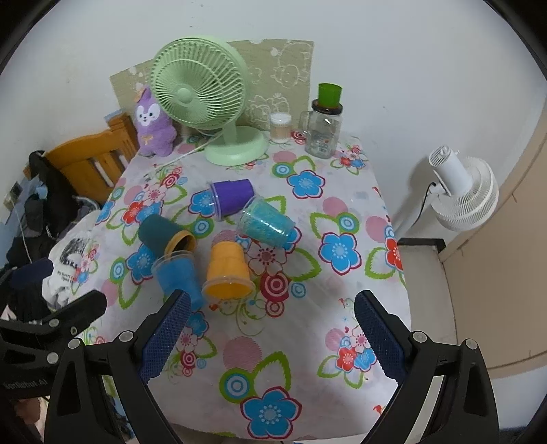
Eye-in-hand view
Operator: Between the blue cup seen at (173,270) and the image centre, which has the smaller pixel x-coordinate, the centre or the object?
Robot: The object.
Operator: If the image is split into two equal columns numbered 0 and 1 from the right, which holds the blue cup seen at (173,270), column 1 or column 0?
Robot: Column 1.
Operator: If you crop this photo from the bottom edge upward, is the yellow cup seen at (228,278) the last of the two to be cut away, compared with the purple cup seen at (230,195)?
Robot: No.
